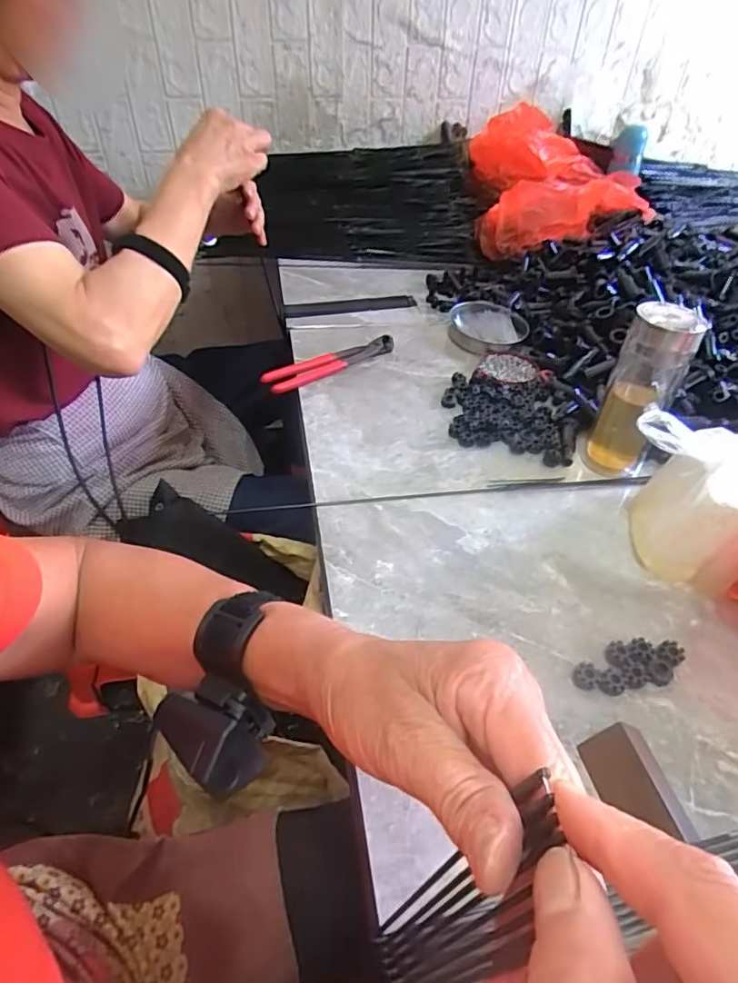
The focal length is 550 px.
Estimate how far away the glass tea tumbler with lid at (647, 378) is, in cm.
58.3
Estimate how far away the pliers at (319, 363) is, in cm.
75.8
